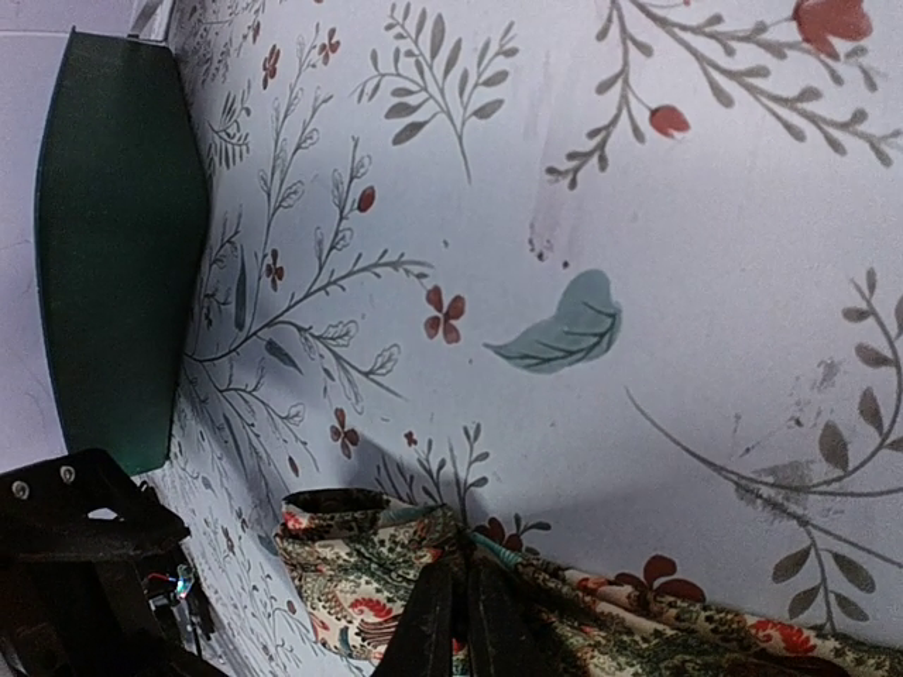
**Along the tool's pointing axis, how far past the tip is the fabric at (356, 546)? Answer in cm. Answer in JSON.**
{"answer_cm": 0.6}

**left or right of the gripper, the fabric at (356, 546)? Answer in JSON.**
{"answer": "left"}

